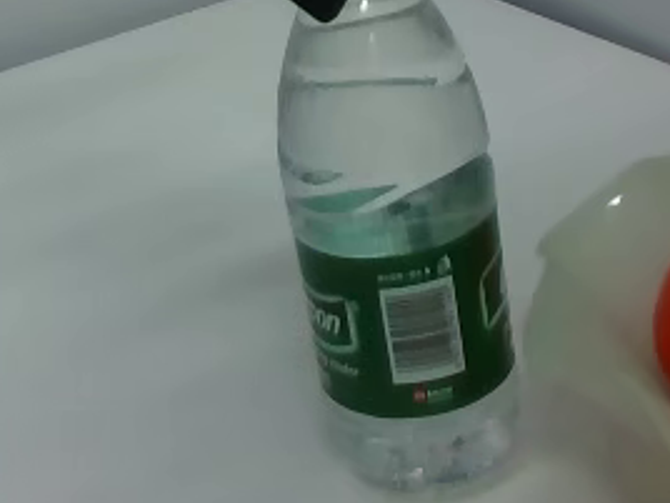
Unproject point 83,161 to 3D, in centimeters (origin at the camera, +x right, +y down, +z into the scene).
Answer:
(-12.3, -4.4, 73.1)

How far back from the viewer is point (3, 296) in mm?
623

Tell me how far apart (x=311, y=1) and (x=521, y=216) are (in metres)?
0.24

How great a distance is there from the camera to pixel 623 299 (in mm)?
482

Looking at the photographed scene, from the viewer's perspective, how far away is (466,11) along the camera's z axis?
2.724 ft

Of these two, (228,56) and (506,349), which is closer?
(506,349)

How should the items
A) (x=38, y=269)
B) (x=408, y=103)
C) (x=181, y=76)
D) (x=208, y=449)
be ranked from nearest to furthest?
(x=408, y=103) → (x=208, y=449) → (x=38, y=269) → (x=181, y=76)

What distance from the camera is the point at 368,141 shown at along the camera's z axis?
0.41 metres

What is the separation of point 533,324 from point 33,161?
1.192 feet

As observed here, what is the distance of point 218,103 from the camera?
773 mm

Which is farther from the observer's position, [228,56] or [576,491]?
[228,56]

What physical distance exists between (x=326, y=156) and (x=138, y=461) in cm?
14.3

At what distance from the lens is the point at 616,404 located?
439mm

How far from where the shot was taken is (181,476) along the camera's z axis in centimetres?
49.3

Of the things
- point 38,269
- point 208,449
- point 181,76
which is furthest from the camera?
point 181,76

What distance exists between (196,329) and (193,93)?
0.799ft

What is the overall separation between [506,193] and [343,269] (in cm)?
21.6

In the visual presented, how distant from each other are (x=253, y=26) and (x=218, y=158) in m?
0.18

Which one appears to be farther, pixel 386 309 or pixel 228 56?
pixel 228 56

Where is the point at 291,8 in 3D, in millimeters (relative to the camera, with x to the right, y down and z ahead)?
(-26, -143, 888)

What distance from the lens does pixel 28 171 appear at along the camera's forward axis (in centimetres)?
73.3

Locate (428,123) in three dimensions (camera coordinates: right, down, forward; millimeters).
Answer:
(26, -35, 413)

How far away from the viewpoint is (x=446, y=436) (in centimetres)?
45.6
